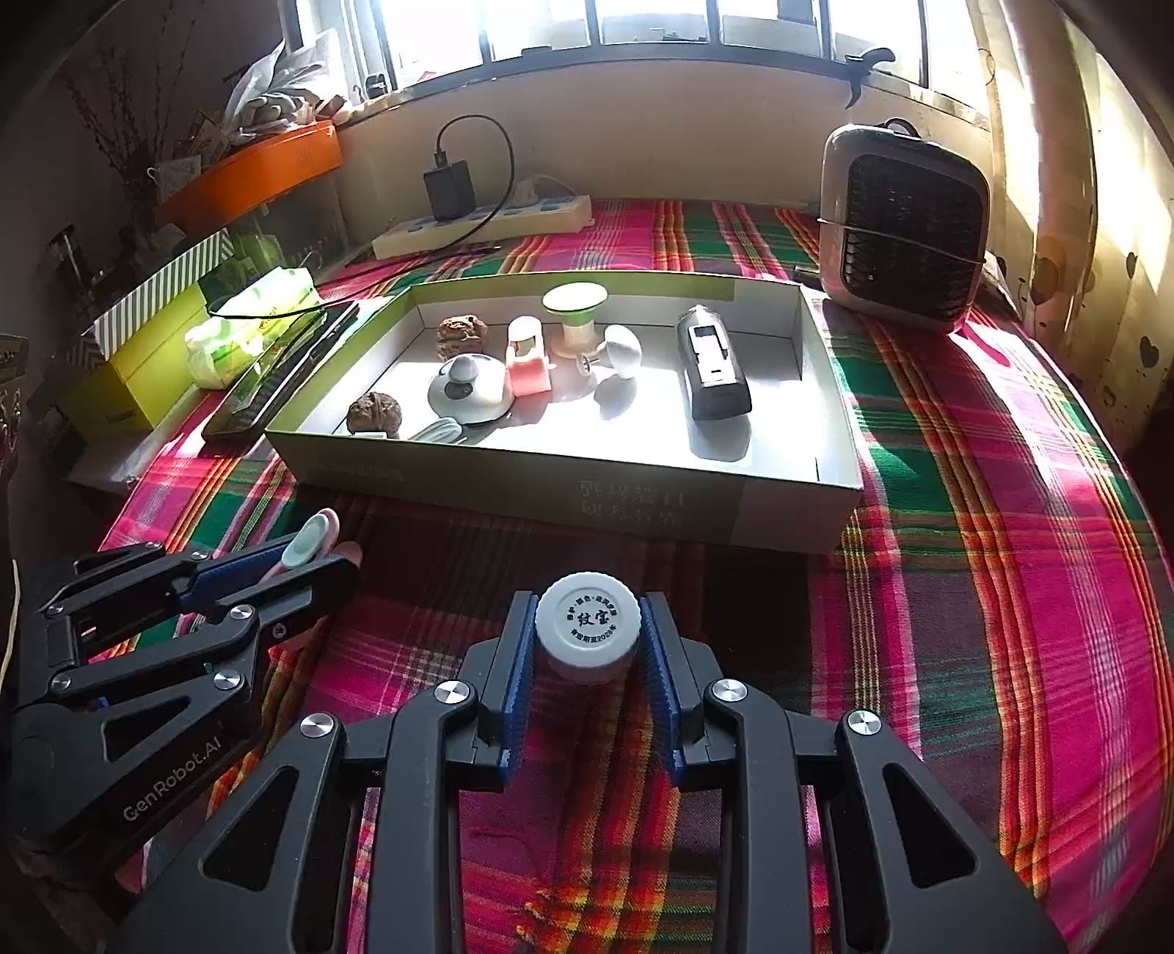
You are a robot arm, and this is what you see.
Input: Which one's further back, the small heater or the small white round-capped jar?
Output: small heater
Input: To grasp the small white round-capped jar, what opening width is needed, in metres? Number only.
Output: 0.026
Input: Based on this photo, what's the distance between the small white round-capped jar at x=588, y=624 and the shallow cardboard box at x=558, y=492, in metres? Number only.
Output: 0.053
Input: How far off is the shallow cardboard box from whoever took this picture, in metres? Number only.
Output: 0.149
